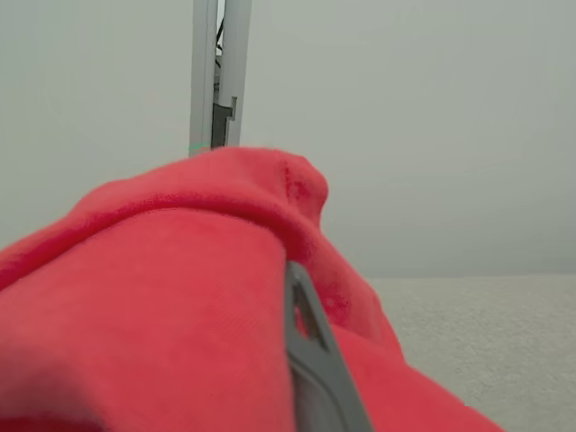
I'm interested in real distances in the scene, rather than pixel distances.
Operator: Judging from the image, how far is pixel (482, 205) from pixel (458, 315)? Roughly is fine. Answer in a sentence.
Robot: The direct distance between pixel (482, 205) and pixel (458, 315) works out to 50 cm.
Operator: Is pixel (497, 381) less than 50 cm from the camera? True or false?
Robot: true
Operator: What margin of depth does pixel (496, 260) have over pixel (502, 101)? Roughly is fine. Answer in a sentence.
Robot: The additional distance from the camera to pixel (496, 260), beyond pixel (502, 101), is 13 cm.
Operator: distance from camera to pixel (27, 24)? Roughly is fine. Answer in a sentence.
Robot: The camera is separated from pixel (27, 24) by 60 cm.
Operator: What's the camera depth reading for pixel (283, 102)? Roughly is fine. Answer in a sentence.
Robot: The distance between the lens and pixel (283, 102) is 73 cm.
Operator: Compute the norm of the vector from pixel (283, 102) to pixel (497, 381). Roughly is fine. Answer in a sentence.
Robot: Taking depth into account, pixel (283, 102) and pixel (497, 381) are 50 cm apart.
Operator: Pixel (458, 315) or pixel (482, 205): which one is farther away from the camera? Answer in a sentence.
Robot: As for pixel (458, 315) and pixel (482, 205), the farther away is pixel (482, 205).
